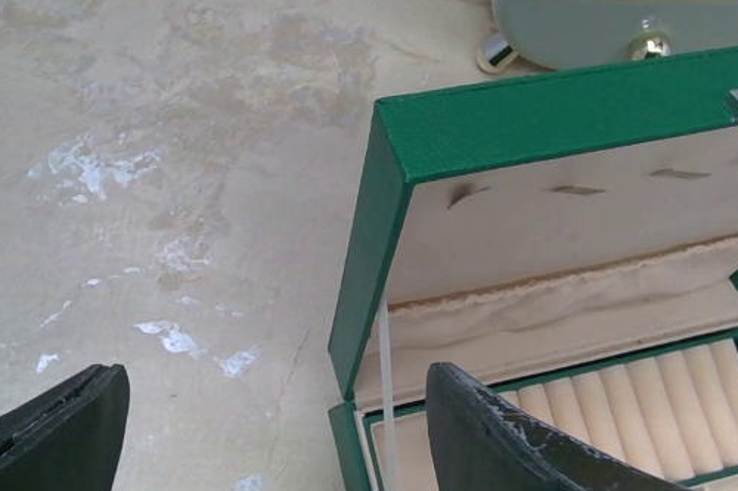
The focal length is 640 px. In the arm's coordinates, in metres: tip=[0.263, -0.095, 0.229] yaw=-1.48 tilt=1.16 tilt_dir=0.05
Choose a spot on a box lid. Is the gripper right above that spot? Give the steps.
Box lid: at (521, 217)
Spot straight below the gripper: (254, 440)
Offset right in the image ≈ 0.091 m
Offset up in the image ≈ 0.069 m
Image right, in the arm's axes = (cos(yaw), sin(yaw)) = (cos(-1.48), sin(-1.48)) = (0.091, -0.996)
Image up, in the arm's axes = (-sin(yaw), cos(yaw)) = (0.996, 0.091)
Move = offset right * image right + offset up * image up = 0.091 * (0.091, -0.996) + 0.069 * (0.996, 0.091) = (0.077, -0.084) m
New position = tip + move = (0.263, -0.095) + (0.077, -0.084) = (0.340, -0.179) m
Length of the move = sqrt(0.077^2 + (-0.084)^2) = 0.114 m
Lined up (within 0.02 m)? 0.114 >= 0.02, so no
